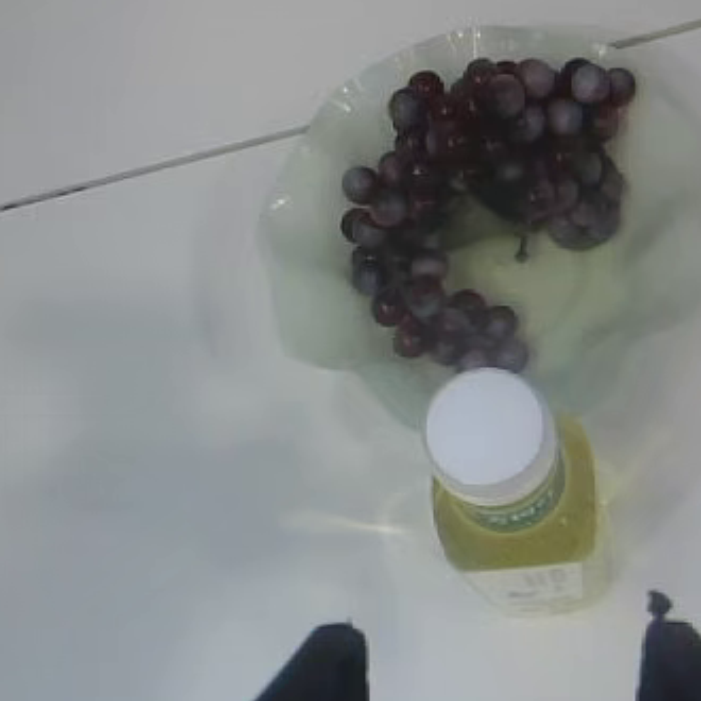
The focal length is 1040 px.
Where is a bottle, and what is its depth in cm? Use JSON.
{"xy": [515, 491], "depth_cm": 32.2}
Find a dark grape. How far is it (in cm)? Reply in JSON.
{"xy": [538, 77], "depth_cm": 48.3}
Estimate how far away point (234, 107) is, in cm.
62.3
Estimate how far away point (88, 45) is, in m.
0.652
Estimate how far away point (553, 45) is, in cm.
55.4
